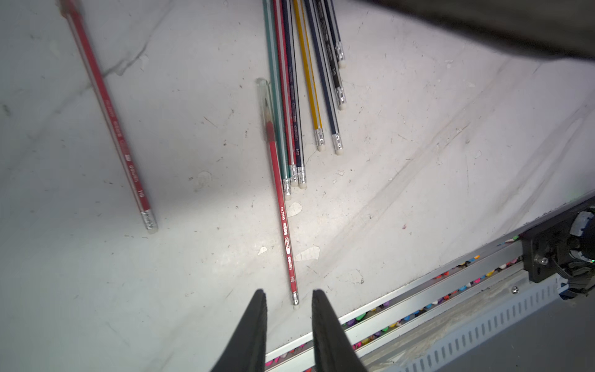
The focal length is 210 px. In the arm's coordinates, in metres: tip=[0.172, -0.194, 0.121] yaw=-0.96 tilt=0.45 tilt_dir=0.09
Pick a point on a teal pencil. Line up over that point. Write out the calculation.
Teal pencil: at (269, 21)
Going straight down, the gripper lands at: (266, 230)
Gap right in the image: about 0.004 m
Gap up in the image: about 0.171 m
Image right, in the arm's axes = (cos(yaw), sin(yaw)) = (cos(-0.96), sin(-0.96)) = (0.574, -0.819)
Image up, in the arm's axes = (-sin(yaw), cos(yaw)) = (0.819, 0.574)
Move = gap right * image right + gap up * image up = 0.004 * (0.574, -0.819) + 0.171 * (0.819, 0.574) = (0.142, 0.095) m
Goal = tip + move = (0.172, -0.194) + (0.142, 0.095) = (0.314, -0.099) m
Length of the move = sqrt(0.142^2 + 0.095^2) = 0.171 m
Lined up to begin with (within 0.02 m)? 0.171 >= 0.02, so no
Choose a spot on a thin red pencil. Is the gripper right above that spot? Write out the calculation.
Thin red pencil: at (94, 71)
Going straight down, the gripper lands at: (266, 230)
Gap right in the image: about -0.125 m
Gap up in the image: about 0.122 m
Image right, in the arm's axes = (cos(yaw), sin(yaw)) = (cos(-0.96), sin(-0.96)) = (0.574, -0.819)
Image up, in the arm's axes = (-sin(yaw), cos(yaw)) = (0.819, 0.574)
Move = gap right * image right + gap up * image up = -0.125 * (0.574, -0.819) + 0.122 * (0.819, 0.574) = (0.028, 0.172) m
Goal = tip + move = (0.172, -0.194) + (0.028, 0.172) = (0.200, -0.022) m
Length of the move = sqrt(0.028^2 + 0.172^2) = 0.174 m
Lined up (within 0.02 m)? 0.174 >= 0.02, so no
